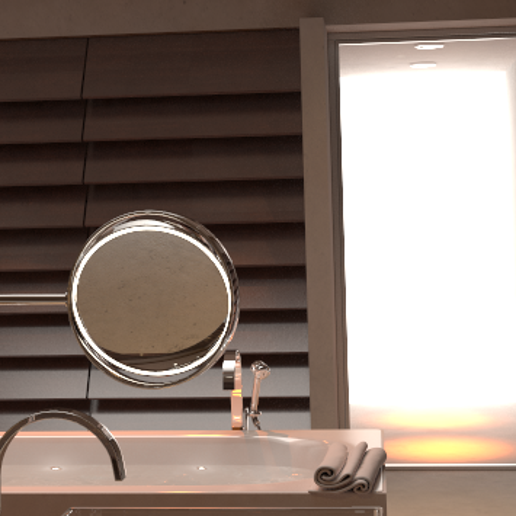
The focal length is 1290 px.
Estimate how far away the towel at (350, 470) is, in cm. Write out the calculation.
Edges: (316, 468), (383, 468)
Real size ≈ 17.1 cm
Size in the image = 383 - 316 = 67 px
Distance from the camera = focal length × real size / size in the image = 1290 × 17.1 / 67 = 329.2 cm
